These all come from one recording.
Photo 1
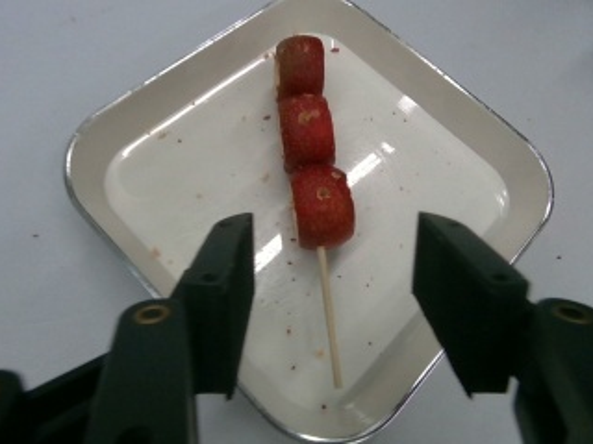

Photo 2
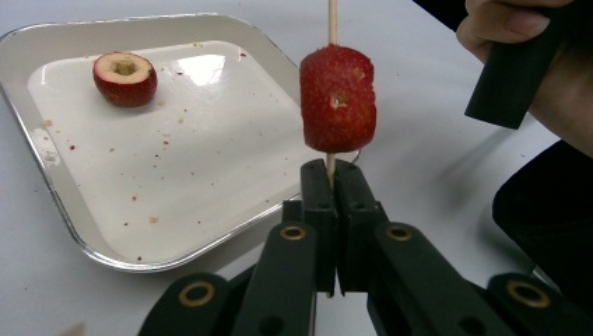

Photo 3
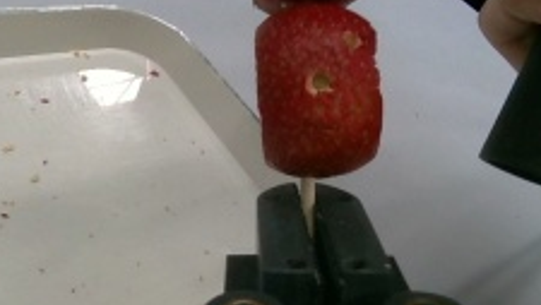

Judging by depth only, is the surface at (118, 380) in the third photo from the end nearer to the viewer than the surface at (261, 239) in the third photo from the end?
yes
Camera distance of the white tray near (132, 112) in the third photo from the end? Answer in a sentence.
It's about 16.0 centimetres away.
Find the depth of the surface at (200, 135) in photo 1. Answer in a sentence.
The camera is 17.1 centimetres from the surface at (200, 135) in photo 1.
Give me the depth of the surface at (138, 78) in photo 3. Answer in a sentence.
I'd say 23.1 centimetres.
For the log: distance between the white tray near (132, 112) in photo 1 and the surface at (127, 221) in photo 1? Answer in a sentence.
That's roughly 4.4 centimetres.
